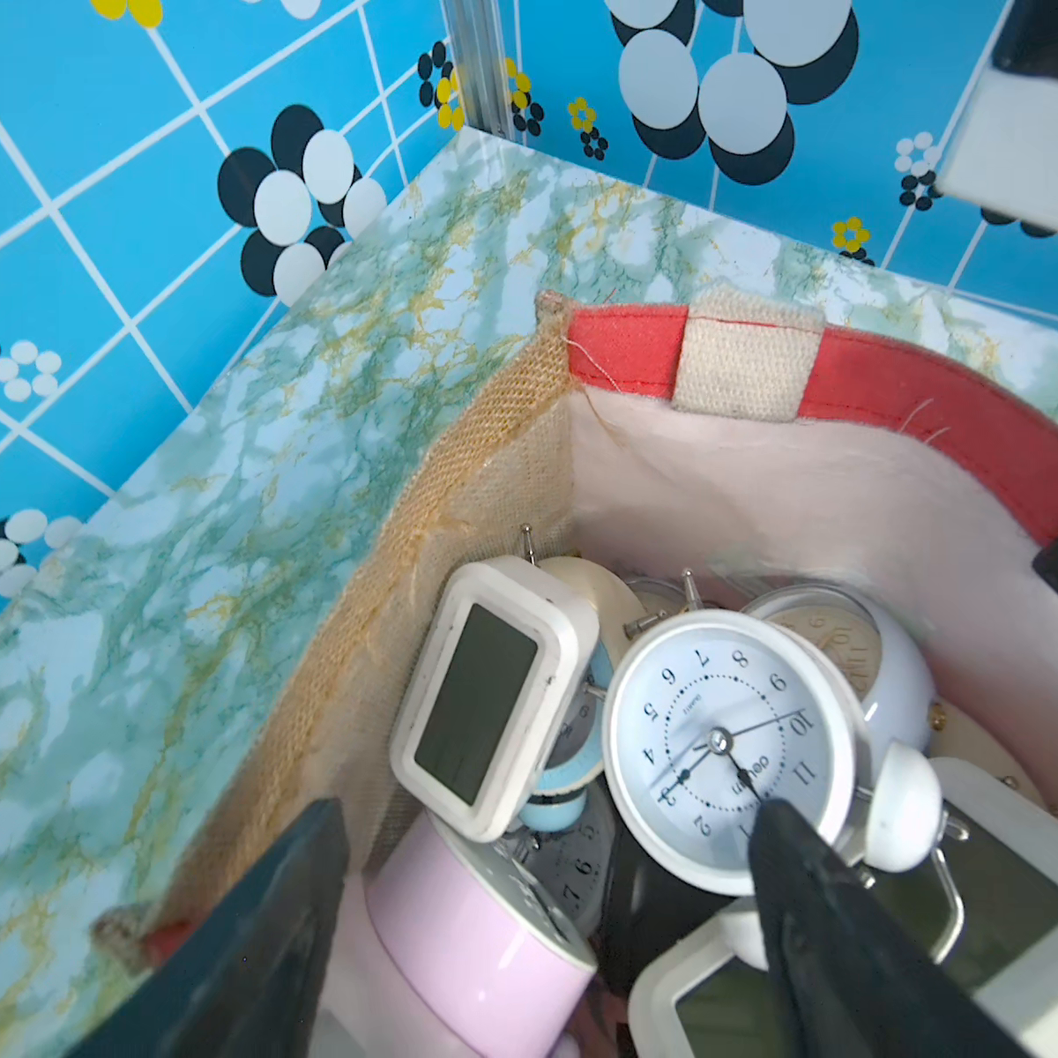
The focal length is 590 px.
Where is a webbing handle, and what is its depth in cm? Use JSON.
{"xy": [741, 360], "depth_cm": 18.0}
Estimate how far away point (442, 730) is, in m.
0.23
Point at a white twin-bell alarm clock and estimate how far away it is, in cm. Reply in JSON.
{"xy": [729, 740], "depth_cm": 19.5}
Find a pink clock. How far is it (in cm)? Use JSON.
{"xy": [465, 943], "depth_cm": 19.9}
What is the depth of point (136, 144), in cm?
39.4
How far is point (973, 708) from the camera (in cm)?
24.2
